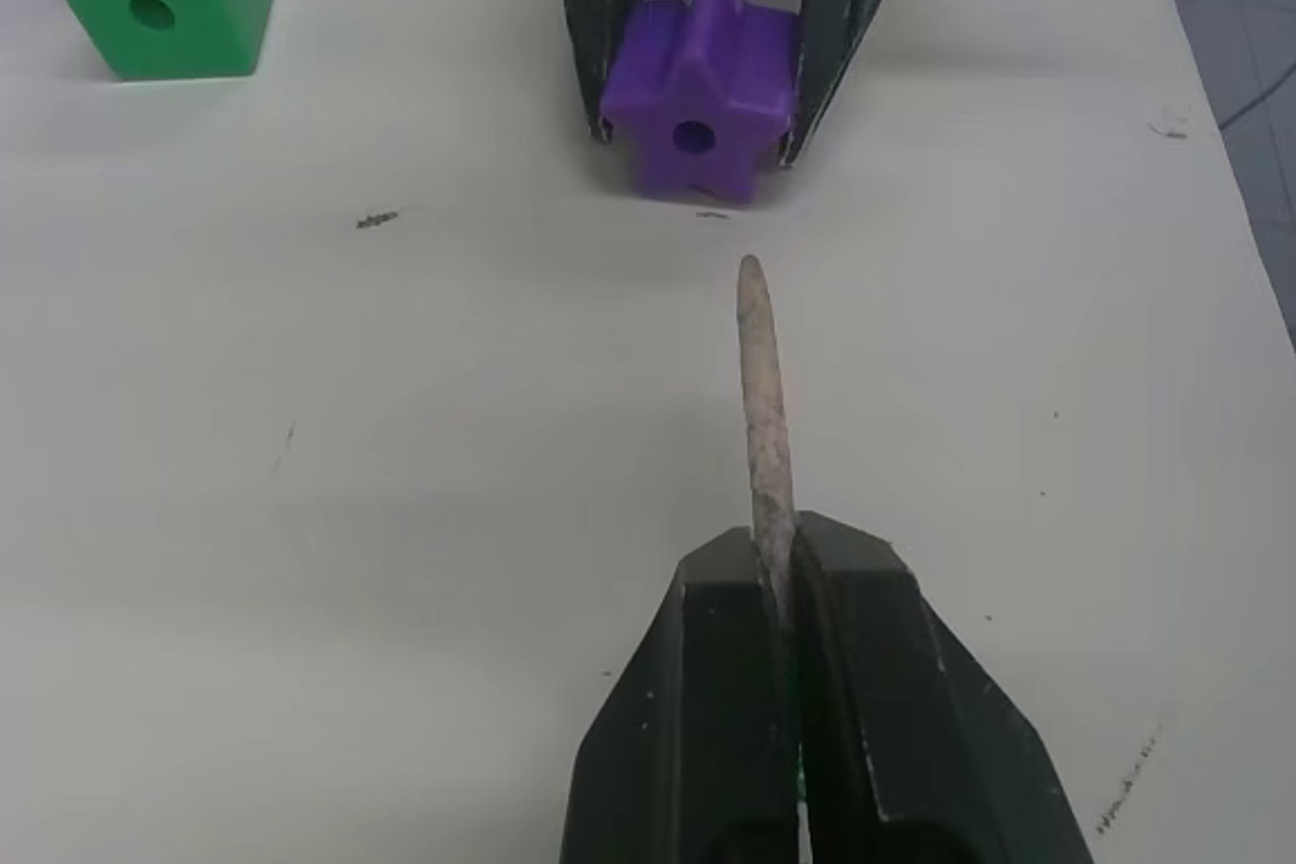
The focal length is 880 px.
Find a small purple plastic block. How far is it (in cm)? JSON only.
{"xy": [699, 92], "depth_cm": 14.5}
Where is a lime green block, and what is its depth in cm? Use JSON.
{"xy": [171, 7], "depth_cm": 16.6}
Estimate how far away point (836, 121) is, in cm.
17.7
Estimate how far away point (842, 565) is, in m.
0.08
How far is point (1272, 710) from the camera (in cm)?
12.1
